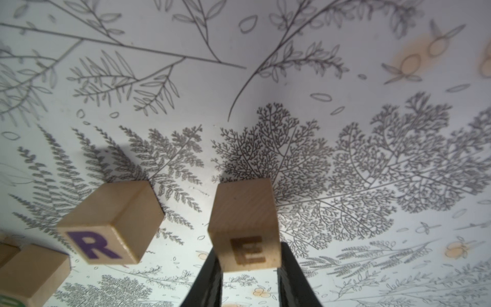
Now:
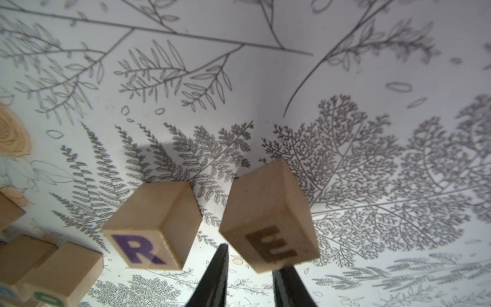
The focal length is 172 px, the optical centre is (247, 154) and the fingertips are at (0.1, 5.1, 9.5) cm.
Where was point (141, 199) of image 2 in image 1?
[100, 197]
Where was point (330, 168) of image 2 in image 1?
[275, 167]
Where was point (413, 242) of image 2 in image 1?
[354, 232]
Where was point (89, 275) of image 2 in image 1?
[54, 276]
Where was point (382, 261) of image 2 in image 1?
[331, 250]
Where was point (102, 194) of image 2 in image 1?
[64, 194]
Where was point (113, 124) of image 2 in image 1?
[70, 126]
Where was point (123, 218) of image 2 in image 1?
[78, 215]
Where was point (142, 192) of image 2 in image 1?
[102, 191]
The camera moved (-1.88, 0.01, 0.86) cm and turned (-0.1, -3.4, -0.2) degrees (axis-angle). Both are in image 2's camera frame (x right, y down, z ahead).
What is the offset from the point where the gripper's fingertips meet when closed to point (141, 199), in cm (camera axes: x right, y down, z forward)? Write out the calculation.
Same point in image 1: (100, 197)
Lens distortion: small
Corrected for the turn = (100, 197) rotated by (0.1, 3.4, 0.2) degrees = (117, 194)
Parallax in x = 117 − 141 = -24 px
Pixels from centre = 117 − 247 = -130 px
Depth = (focal length × move right − pixels from centre × move ahead) / parallax = (172 × (-1.88) − (-130) × 0.86) / (-24) = (-323.36 − (-111.8)) / (-24) = -211.56 / (-24) = 8.8 cm
Right of the camera ≈ -5.4 cm
Down from the camera ≈ 2.1 cm
Offset = (right, down, depth) − fingertips = (-5.4, 2.1, 8.8) − (0.1, 5.1, 9.5) = (-5.5, -3.0, -0.7) cm
Between the fingers? no
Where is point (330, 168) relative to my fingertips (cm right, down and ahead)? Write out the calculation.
Same point in image 1: (275, 167)
Lens distortion: small
Corrected for the turn = (275, 167) rotated by (0.1, 3.4, 0.2) degrees = (286, 167)
Parallax in x = 286 − 330 = -44 px
Pixels from centre = 286 − 247 = 39 px
Depth = (focal length × move right − pixels from centre × move ahead) / parallax = (172 × (-1.88) − 39 × 0.86) / (-44) = (-323.36 − 33.54) / (-44) = -356.9 / (-44) = 8.1 cm
Right of the camera = (x − centre x) × depth / focal length = (330 − 247) × 8.1 / 172 = 3.9 cm
Down from the camera = (y − centre y) × depth / focal length = (168 − 154) × 8.1 / 172 = 0.7 cm
Offset = (right, down, depth) − fingertips = (3.9, 0.7, 8.1) − (0.1, 5.1, 9.5) = (3.8, -4.4, -1.4) cm
Between the fingers? no
